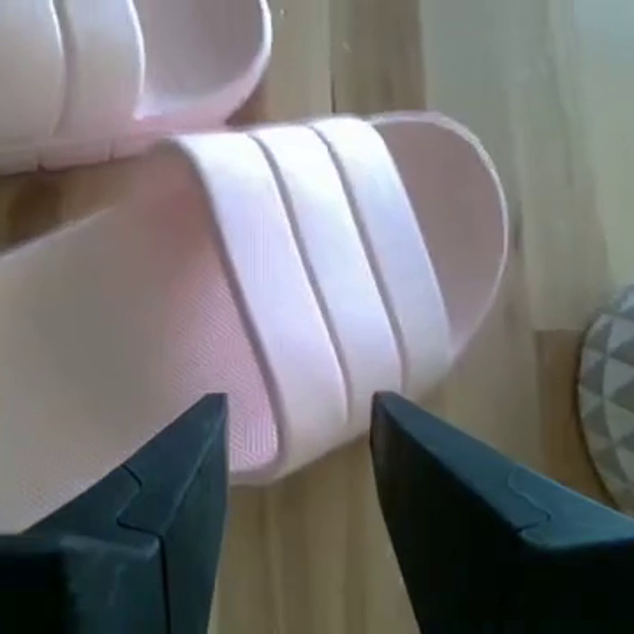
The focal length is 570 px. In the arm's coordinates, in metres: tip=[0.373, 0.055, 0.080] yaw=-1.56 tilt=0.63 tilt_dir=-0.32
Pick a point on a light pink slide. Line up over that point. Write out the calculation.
Light pink slide: at (34, 85)
Spot straight below the gripper: (264, 422)
Error right in the image ≈ -0.063 m
Error up in the image ≈ 0.089 m
Image right, in the arm's axes = (cos(yaw), sin(yaw)) = (cos(-1.56), sin(-1.56)) = (0.011, -1.000)
Image up, in the arm's axes = (-sin(yaw), cos(yaw)) = (1.000, 0.011)
Move = error right × image right + error up × image up = -0.063 × (0.011, -1.000) + 0.089 × (1.000, 0.011) = (0.088, 0.064) m
Target = tip + move = (0.373, 0.055) + (0.088, 0.064) = (0.461, 0.119) m
Distance to move = √(0.088² + 0.064²) = 0.109 m
Lined up before moving (within 0.02 m)? 0.109 ≥ 0.02, so no
